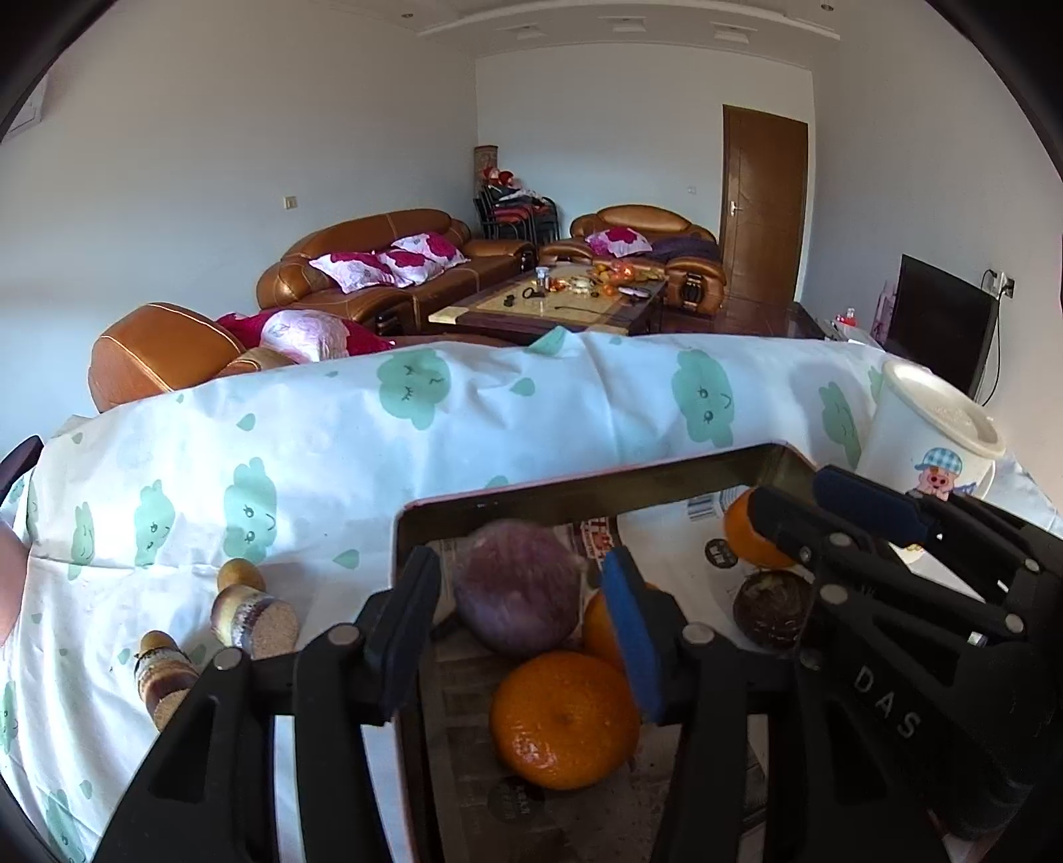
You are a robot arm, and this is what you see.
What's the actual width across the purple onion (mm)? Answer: 44
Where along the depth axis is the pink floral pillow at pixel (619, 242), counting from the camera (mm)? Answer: 2954
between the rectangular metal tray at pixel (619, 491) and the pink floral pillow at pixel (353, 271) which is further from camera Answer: pink floral pillow
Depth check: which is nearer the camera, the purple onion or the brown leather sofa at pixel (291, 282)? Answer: purple onion
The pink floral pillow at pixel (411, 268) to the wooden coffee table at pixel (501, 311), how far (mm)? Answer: 1121
